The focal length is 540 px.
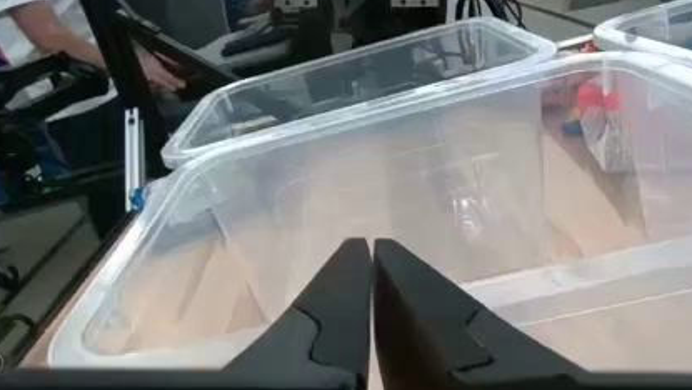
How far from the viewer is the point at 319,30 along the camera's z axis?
0.579 meters

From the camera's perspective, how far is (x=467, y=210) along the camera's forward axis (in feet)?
1.167

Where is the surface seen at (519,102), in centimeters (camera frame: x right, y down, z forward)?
(10.0, -5.4, 31.5)

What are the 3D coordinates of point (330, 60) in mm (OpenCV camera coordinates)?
(-14, -124, 496)

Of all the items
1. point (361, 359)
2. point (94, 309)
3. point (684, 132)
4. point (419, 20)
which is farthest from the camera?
point (419, 20)

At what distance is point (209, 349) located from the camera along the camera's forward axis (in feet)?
0.511

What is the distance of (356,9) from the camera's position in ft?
1.708

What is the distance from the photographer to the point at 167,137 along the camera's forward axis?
813 mm

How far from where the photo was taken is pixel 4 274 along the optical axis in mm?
3237

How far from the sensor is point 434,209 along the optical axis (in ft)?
1.169

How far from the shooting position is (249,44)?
4.644ft

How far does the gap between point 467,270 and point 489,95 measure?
0.130 meters

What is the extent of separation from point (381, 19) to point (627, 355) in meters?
0.449

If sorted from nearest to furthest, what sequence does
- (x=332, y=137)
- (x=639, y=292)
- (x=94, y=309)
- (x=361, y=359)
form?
(x=361, y=359)
(x=639, y=292)
(x=94, y=309)
(x=332, y=137)

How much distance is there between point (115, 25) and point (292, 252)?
0.559m

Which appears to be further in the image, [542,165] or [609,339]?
[542,165]

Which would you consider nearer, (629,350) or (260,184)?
(629,350)

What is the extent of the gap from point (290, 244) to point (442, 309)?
284mm

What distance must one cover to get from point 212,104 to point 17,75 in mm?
640

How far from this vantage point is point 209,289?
31.1cm

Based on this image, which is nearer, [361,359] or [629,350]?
[361,359]

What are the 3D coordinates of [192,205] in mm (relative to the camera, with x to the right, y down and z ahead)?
(-88, 6, 308)

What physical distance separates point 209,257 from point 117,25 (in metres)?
0.564
